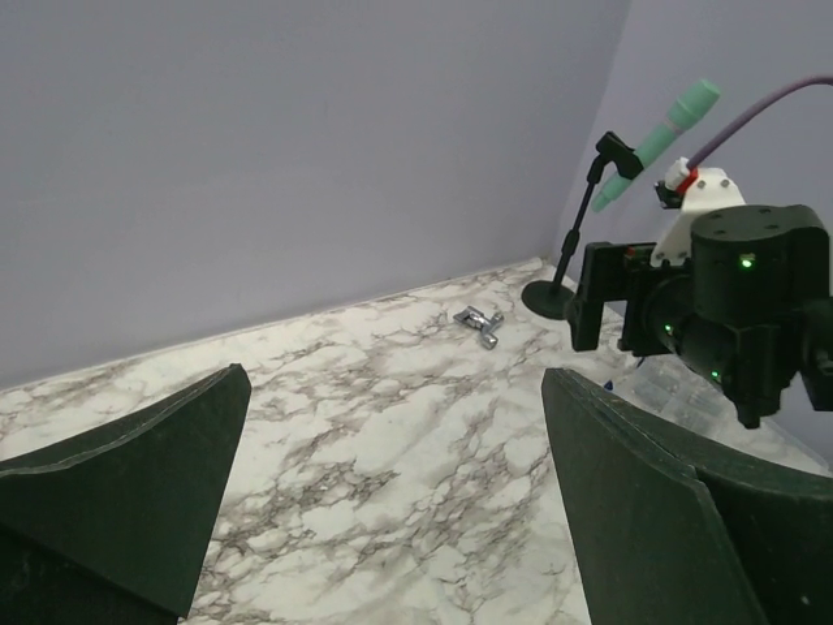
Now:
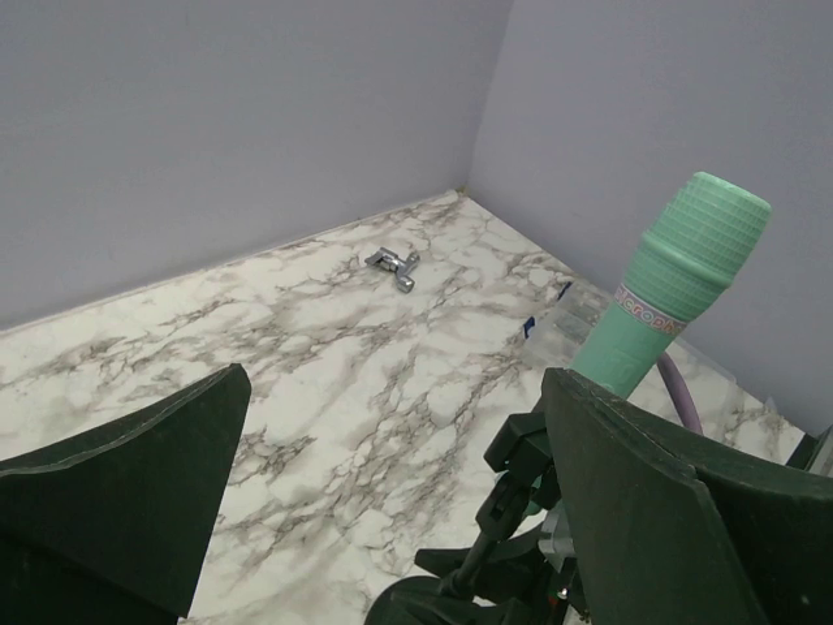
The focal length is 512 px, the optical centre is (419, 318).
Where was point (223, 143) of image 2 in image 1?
[340, 207]
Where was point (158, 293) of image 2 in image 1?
[271, 332]
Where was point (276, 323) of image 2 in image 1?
[370, 366]
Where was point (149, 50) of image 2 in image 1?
[294, 131]
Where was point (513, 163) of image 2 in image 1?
[598, 235]
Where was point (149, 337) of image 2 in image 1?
[261, 369]
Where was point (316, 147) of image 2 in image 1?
[418, 214]
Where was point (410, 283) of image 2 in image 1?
[494, 340]
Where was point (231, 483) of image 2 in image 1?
[322, 504]
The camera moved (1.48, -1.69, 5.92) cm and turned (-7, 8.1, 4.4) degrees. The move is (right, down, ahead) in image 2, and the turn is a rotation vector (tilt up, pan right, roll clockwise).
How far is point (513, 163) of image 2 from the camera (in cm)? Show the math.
Match in image 1: (598, 235)
Lens distortion: small
Corrected for the turn = (598, 235) rotated by (7, -8.1, -4.4) degrees = (515, 163)
Disparity in x = 515 - 513 = 2 px, too small to triangulate
Depth by eye ≈ 96.2 cm
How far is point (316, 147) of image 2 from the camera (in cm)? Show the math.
Match in image 1: (418, 214)
Lens distortion: small
Corrected for the turn = (418, 214) rotated by (7, -8.1, -4.4) degrees = (333, 148)
Disparity in x = 333 - 316 = 17 px
Pixels from centre = 333 - 419 = -86 px
Depth = (focal length · move right - pixels from centre · move ahead) / disparity = (512 · 1.48 - (-86) · 5.92) / 17 = (757.76 - (-509.12)) / 17 = 1266.88 / 17 = 74.5 cm
